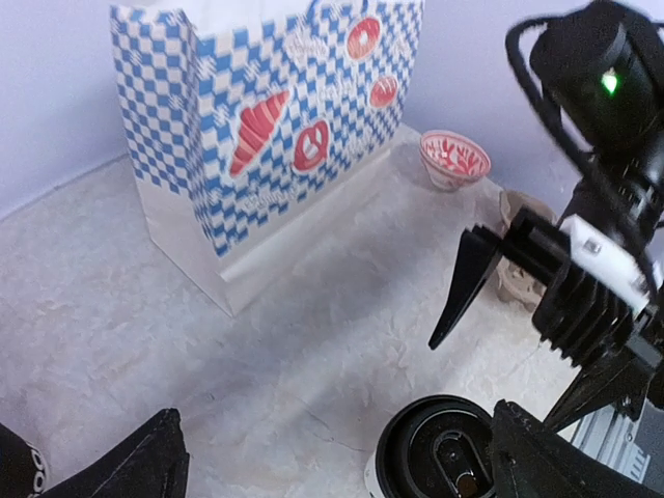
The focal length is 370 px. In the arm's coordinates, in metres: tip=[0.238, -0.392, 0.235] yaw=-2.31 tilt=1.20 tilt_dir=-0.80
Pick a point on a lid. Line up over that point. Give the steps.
Lid: pixel (432, 453)
Where the gripper would land: (299, 491)
Gap right in the image ≈ 0.072 m
Gap up in the image ≈ 0.010 m
Image right, in the arm's axes = (cos(yaw), sin(yaw)) = (cos(-2.31), sin(-2.31)) = (-0.674, -0.739)
Image up, in the arm's axes = (-sin(yaw), cos(yaw)) = (0.739, -0.674)
Move = gap right × image right + gap up × image up = 0.072 × (-0.674, -0.739) + 0.010 × (0.739, -0.674) = (-0.041, -0.060) m
New position = tip + move = (0.238, -0.392) + (-0.041, -0.060) = (0.197, -0.452) m
Distance to move = √((-0.041)² + (-0.060)²) = 0.073 m
Lined up before moving (within 0.02 m)? 0.073 ≥ 0.02, so no
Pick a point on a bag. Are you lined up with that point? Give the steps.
Bag: pixel (261, 123)
Where the gripper would land: (299, 491)
Gap right in the image ≈ -0.045 m
Gap up in the image ≈ 0.200 m
Image right, in the arm's axes = (cos(yaw), sin(yaw)) = (cos(-2.31), sin(-2.31)) = (-0.674, -0.739)
Image up, in the arm's axes = (-sin(yaw), cos(yaw)) = (0.739, -0.674)
Move = gap right × image right + gap up × image up = -0.045 × (-0.674, -0.739) + 0.200 × (0.739, -0.674) = (0.178, -0.102) m
New position = tip + move = (0.238, -0.392) + (0.178, -0.102) = (0.416, -0.494) m
Distance to move = √(0.178² + (-0.102)²) = 0.205 m
Lined up (within 0.02 m)? 0.205 ≥ 0.02, so no
